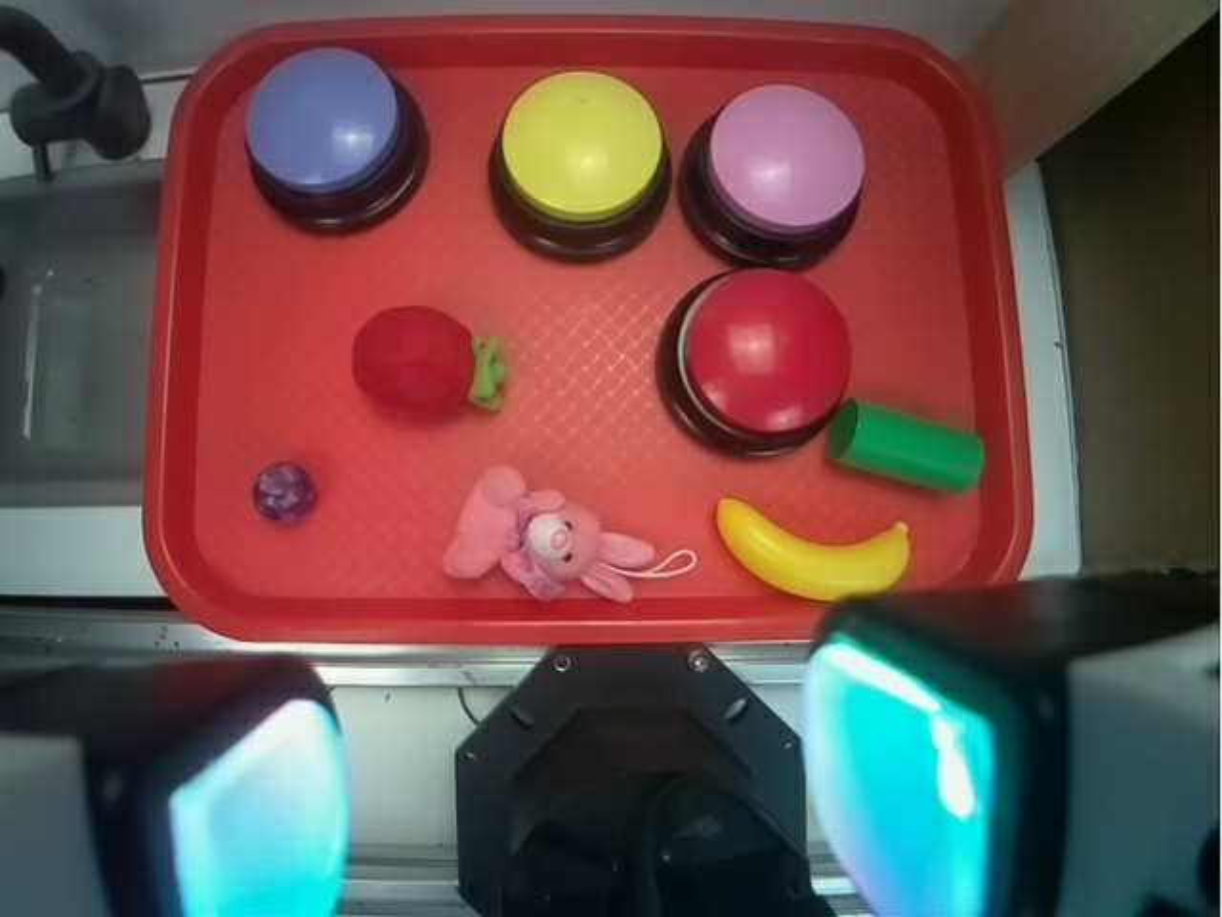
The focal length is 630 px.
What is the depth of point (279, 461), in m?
0.281
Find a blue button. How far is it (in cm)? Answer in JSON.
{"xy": [325, 127], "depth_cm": 26.6}
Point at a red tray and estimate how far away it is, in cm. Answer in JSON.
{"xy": [210, 554], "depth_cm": 27.7}
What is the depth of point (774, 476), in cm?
28.8
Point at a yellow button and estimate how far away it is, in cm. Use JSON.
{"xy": [581, 149], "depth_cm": 26.6}
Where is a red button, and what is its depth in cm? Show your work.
Pixel: (764, 352)
Opposite edges: (682, 352), (850, 352)
Span in the image = 850 - 682 = 168 px
Physical span ≈ 7.0 cm
Distance from the camera = focal length · physical span / span in the image = 630 · 7.0 / 168 = 26.2 cm
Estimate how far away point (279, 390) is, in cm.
28.3
